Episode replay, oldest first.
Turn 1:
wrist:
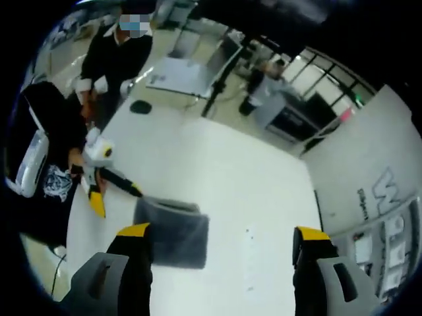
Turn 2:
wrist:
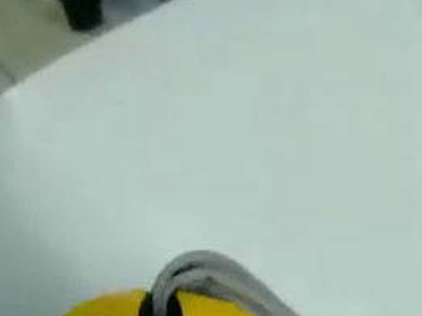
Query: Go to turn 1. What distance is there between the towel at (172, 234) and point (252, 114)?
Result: 2.437 m
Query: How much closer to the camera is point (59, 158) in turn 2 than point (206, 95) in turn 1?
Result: 0.283 m
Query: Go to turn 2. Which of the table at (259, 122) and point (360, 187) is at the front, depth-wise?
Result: point (360, 187)
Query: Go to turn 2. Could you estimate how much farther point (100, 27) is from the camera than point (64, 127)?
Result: 1.594 m
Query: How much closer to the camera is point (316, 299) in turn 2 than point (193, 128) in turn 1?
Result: 0.403 m
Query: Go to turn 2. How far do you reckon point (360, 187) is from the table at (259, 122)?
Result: 0.087 m
